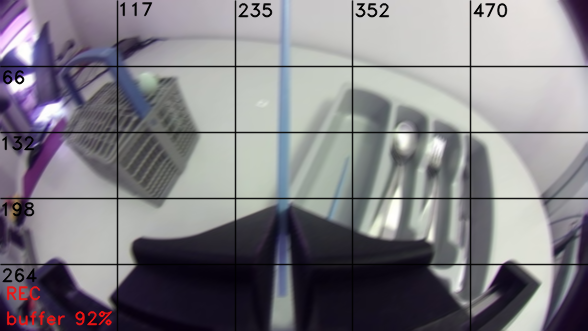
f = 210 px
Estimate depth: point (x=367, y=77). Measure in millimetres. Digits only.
428
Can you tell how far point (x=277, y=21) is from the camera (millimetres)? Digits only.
505
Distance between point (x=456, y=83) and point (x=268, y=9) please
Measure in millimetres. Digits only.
545
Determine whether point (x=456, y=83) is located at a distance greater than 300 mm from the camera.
yes
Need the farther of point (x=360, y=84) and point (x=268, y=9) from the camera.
point (x=268, y=9)
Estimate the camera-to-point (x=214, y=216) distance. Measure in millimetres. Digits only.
250
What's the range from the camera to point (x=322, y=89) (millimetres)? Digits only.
399
